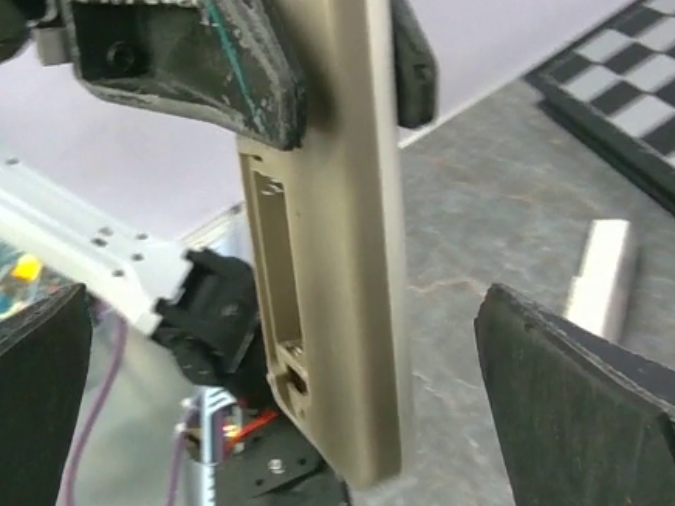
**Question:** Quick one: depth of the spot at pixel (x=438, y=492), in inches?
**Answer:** 17.9 inches

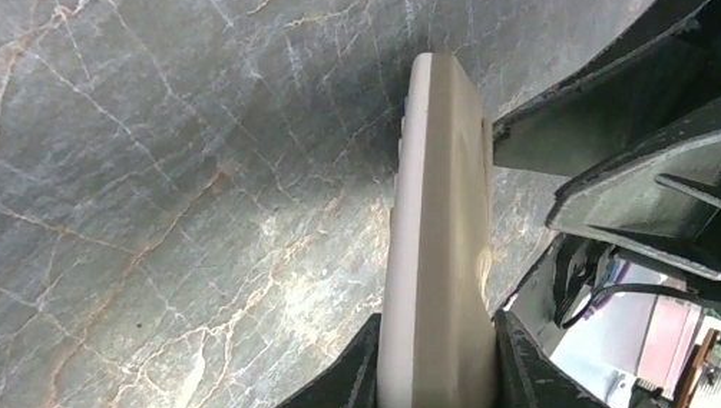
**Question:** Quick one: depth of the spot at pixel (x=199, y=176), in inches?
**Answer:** 5.9 inches

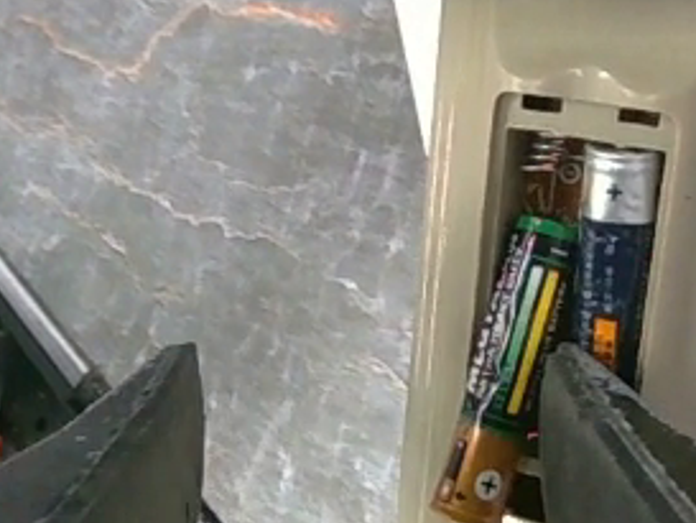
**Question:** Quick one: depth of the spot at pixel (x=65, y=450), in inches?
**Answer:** 4.2 inches

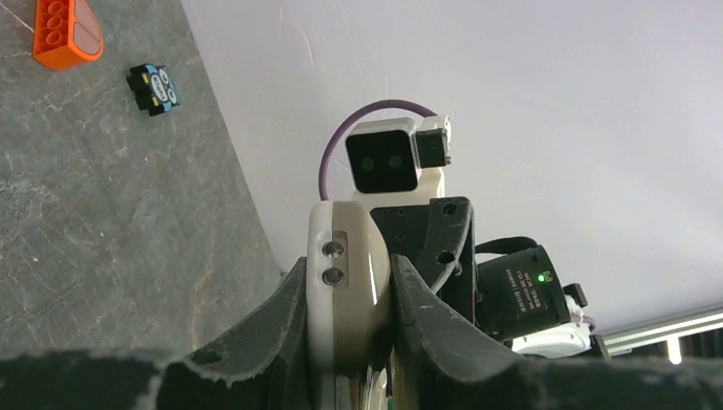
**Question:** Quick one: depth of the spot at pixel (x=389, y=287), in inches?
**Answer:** 4.7 inches

